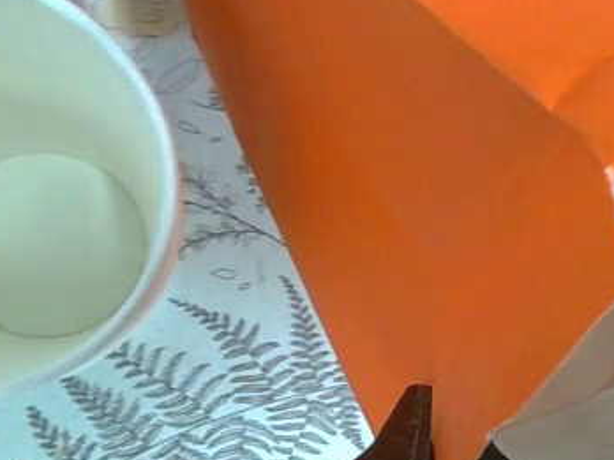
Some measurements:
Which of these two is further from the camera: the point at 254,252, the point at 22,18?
The point at 254,252.

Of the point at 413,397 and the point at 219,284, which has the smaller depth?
The point at 413,397.

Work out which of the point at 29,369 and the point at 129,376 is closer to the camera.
The point at 29,369.

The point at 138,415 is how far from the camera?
299 millimeters.

